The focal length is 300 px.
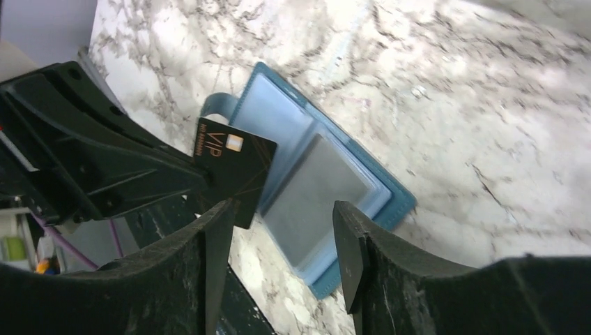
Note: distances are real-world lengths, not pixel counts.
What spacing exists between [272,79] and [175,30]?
0.633 ft

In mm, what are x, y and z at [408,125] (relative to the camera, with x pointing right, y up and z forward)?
(65, 26, 177)

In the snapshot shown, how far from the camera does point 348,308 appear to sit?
0.400ft

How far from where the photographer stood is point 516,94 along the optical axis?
143mm

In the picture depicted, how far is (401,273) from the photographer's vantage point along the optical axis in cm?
6.3

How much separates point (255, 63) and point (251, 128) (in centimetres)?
6.2

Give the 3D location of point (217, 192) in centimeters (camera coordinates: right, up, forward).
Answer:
(-5.9, -1.7, 22.2)

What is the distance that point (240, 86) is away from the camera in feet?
0.898

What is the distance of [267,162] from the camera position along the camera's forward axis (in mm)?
204

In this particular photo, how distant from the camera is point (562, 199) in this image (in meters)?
0.133

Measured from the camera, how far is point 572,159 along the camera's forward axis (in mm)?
131

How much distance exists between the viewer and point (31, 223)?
77.43 inches

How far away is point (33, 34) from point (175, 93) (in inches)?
15.64

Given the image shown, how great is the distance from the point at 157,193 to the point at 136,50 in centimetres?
29.8

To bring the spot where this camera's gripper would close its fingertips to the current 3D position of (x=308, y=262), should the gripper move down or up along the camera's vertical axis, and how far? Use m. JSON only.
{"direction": "down", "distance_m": 0.047}

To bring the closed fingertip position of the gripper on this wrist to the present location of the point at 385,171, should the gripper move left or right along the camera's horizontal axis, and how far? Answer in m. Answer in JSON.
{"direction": "right", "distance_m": 0.060}

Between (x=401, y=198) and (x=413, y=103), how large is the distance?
0.182ft

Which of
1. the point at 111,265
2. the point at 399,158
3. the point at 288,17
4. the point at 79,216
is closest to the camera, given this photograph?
the point at 111,265

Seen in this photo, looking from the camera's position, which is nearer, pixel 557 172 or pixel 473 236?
pixel 557 172

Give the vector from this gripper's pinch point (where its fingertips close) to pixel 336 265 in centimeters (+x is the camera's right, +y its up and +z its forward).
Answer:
(3.3, -4.6, 5.3)

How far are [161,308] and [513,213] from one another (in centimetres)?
15.6

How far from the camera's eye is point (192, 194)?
0.736ft

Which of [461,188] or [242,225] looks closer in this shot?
[461,188]

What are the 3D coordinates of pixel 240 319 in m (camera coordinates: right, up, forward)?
(-0.053, -0.140, 0.281)

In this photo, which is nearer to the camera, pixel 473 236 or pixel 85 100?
pixel 473 236

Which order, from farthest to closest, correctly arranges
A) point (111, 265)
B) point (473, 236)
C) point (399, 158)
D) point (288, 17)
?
point (288, 17) → point (399, 158) → point (473, 236) → point (111, 265)

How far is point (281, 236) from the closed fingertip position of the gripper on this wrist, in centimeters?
8.7
